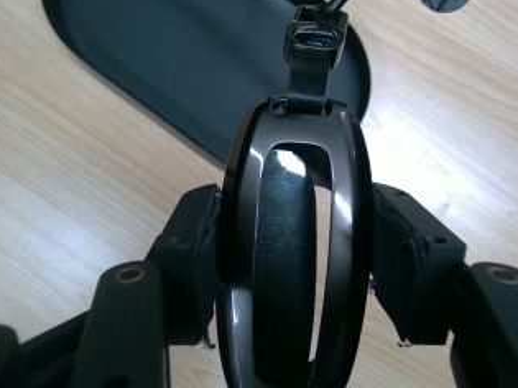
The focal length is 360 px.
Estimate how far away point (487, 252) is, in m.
0.314
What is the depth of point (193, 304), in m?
0.073
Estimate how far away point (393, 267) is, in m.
0.082
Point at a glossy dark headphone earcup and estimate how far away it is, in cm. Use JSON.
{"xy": [286, 227], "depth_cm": 9.1}
